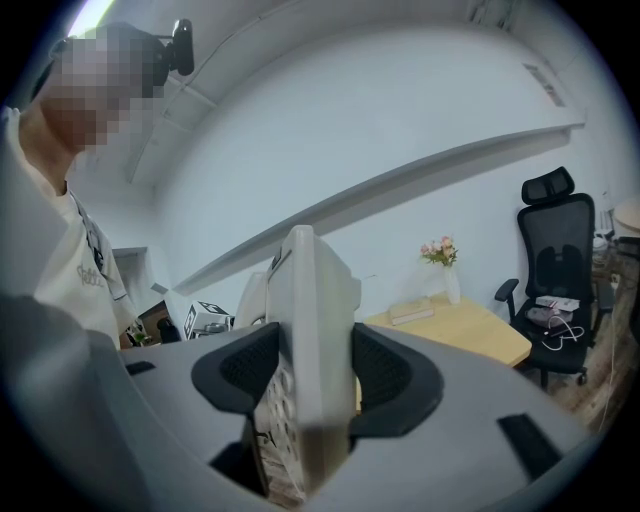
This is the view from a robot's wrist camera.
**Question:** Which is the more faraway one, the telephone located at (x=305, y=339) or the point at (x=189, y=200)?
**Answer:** the point at (x=189, y=200)

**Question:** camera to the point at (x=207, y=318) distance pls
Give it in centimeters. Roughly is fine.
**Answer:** 21 centimeters

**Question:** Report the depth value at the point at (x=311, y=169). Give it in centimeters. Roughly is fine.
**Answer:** 82 centimeters

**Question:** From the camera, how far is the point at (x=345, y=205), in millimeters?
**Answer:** 938 millimeters

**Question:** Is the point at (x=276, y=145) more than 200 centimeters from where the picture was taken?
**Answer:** no

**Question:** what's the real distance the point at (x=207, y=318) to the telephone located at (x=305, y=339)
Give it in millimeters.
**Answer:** 240 millimeters

